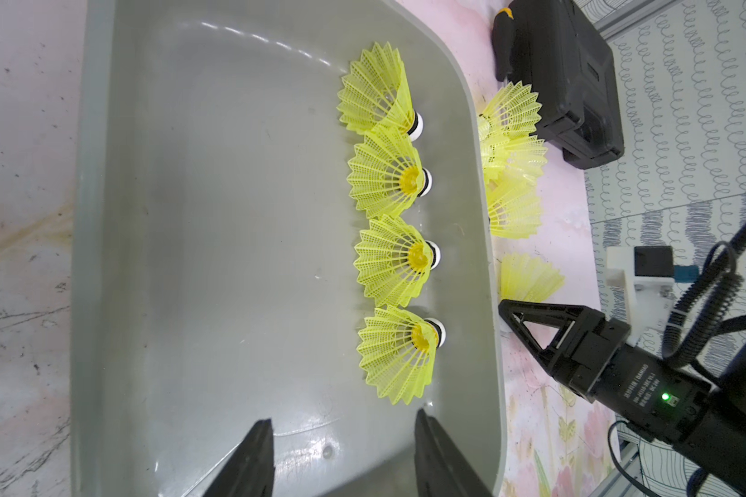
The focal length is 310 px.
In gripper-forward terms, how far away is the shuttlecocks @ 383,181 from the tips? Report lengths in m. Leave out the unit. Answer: 0.203
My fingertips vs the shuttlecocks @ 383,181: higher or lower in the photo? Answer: lower
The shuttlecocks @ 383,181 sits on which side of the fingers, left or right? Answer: right
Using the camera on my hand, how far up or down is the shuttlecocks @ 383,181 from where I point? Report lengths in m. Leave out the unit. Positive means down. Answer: -0.029
